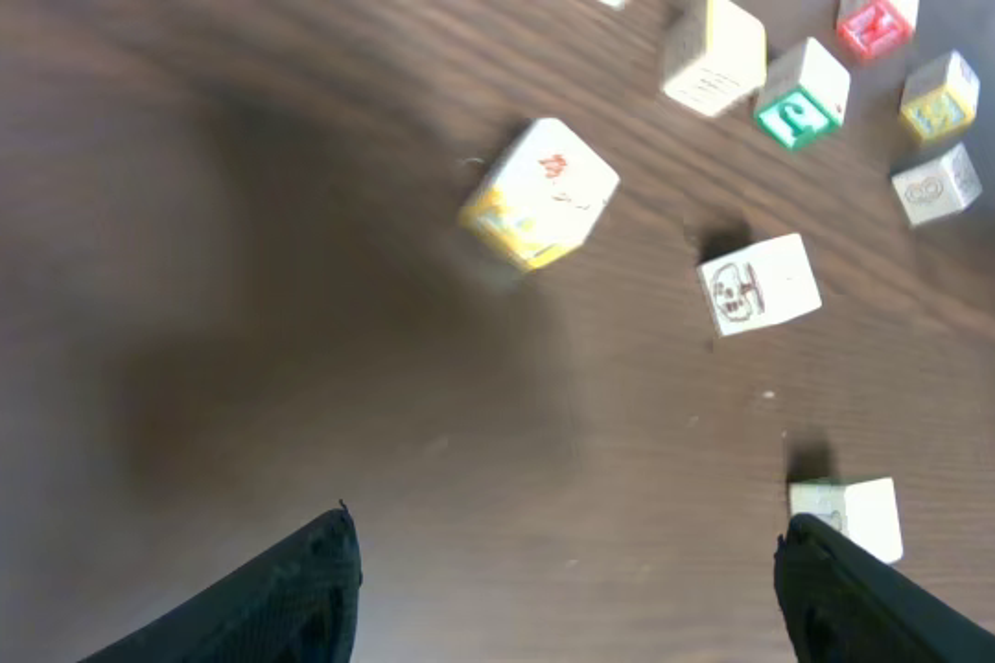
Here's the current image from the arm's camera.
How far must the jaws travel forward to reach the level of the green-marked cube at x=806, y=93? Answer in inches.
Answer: 8.6in
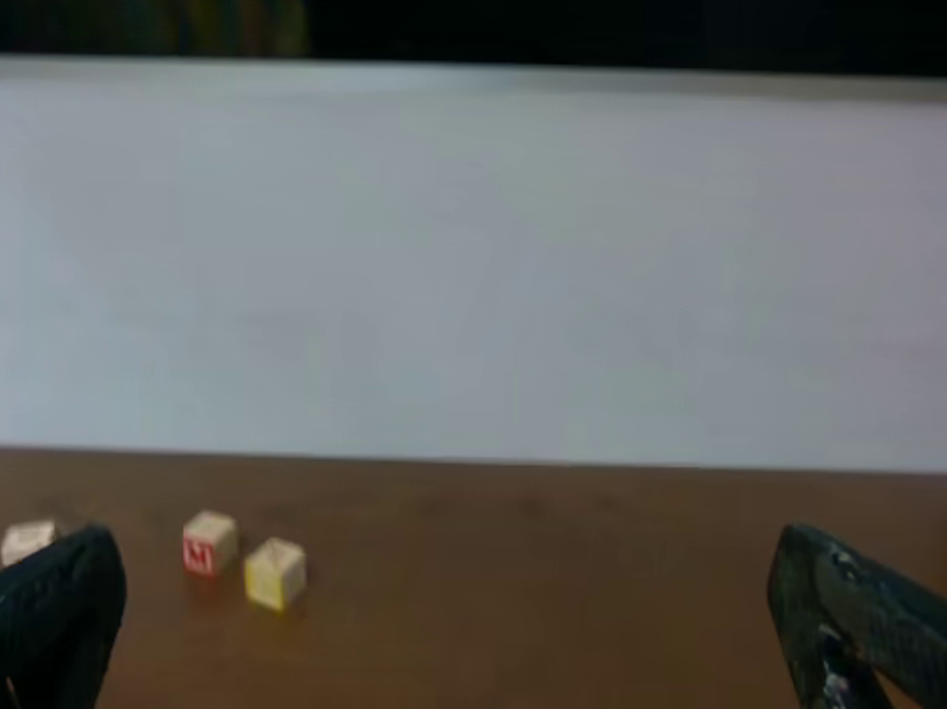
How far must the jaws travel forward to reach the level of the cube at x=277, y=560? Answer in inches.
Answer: 10.9in
